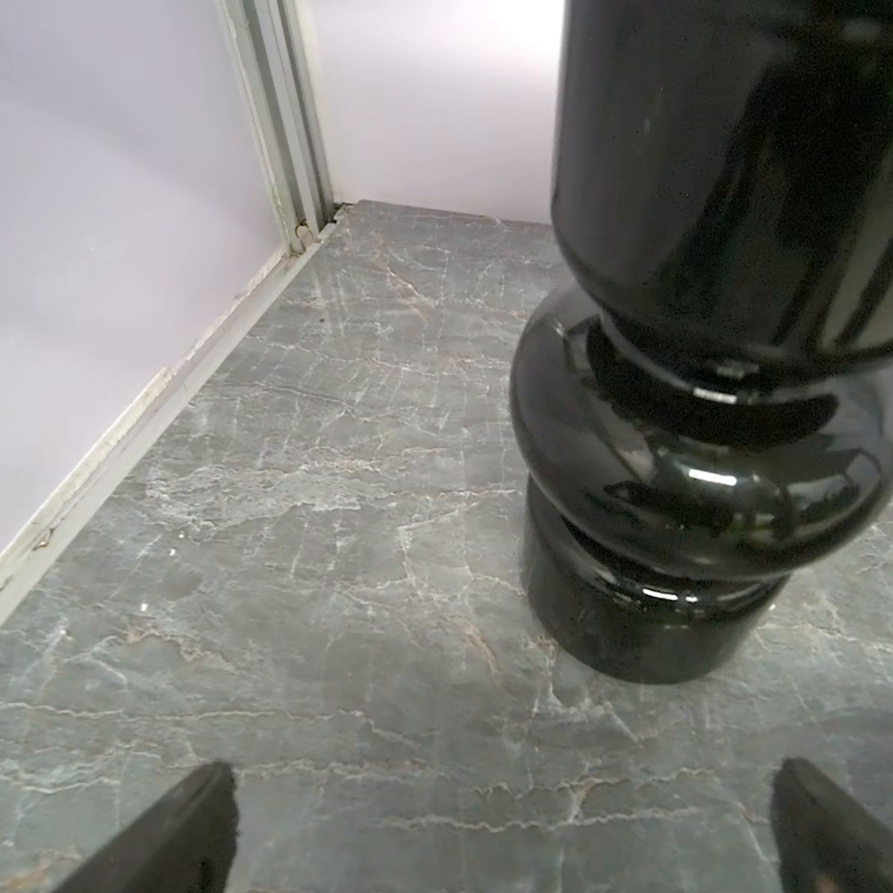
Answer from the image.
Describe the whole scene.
A shiny black object with a rounded ring near its base is on the right, on a grey surface with pale veins. Plain pale panels stand to the left and at the back, with a light frame along the left one. The dark tips of a gripper show at the bottom corners.
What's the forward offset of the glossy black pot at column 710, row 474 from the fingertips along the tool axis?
4.6 centimeters
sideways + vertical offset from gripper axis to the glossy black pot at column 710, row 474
Right: 4.8 centimeters, then up: 3.5 centimeters
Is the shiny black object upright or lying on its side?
Upright
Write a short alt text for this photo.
A glossy black object with a rounded bulge near its base stands on a grey, veined stone-look surface.
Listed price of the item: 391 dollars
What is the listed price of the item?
391 dollars
